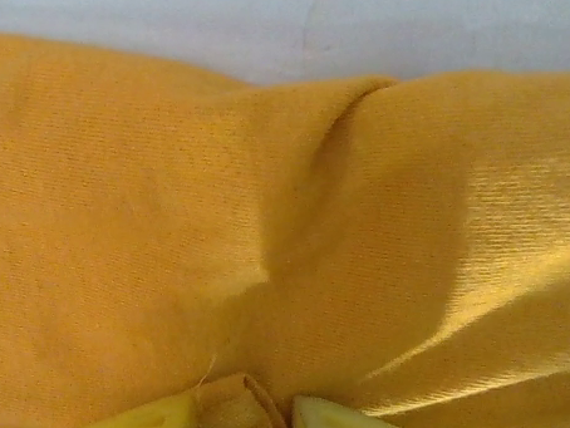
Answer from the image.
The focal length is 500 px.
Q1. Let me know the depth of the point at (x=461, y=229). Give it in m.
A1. 0.078 m.

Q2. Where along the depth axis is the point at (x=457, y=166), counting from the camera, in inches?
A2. The point at (x=457, y=166) sits about 3.0 in away.

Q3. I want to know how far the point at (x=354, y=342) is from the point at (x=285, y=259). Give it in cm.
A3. Roughly 1.8 cm.

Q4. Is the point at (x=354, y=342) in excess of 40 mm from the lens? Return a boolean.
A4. true

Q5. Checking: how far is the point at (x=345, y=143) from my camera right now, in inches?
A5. I'd estimate 3.2 in.

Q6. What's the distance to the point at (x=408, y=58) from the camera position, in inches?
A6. 3.4 in from the camera.

